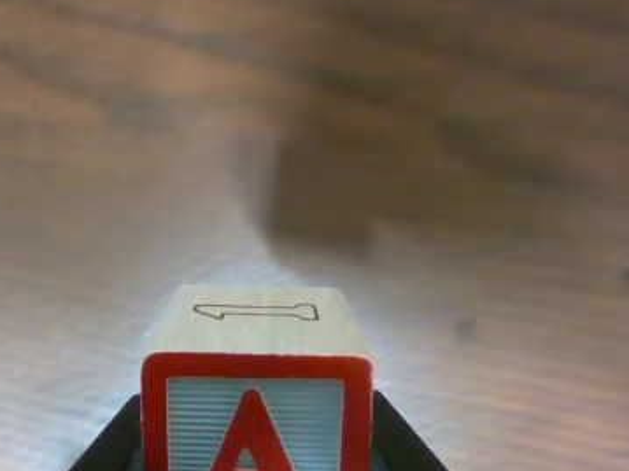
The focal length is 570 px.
* **viewer distance to the surface at (102, 76):** 14 centimetres
* **Distance (the surface at (102, 76), the surface at (244, 109)):** 4 centimetres
* **the surface at (137, 167) camera depth:** 14 centimetres
* **lens-to-surface at (251, 123) distance:** 14 centimetres
* **distance from the surface at (137, 167) to the surface at (221, 107):** 3 centimetres
* **camera-to-surface at (463, 435) distance:** 14 centimetres
* **camera-to-surface at (221, 107) distance:** 14 centimetres
